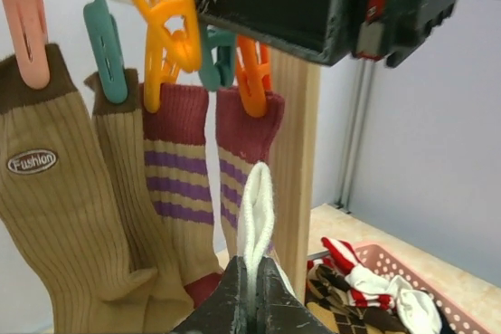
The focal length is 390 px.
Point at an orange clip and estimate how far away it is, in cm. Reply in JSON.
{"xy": [31, 22], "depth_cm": 21.1}
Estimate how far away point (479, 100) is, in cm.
68.1
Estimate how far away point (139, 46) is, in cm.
51.5
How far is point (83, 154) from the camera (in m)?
0.243
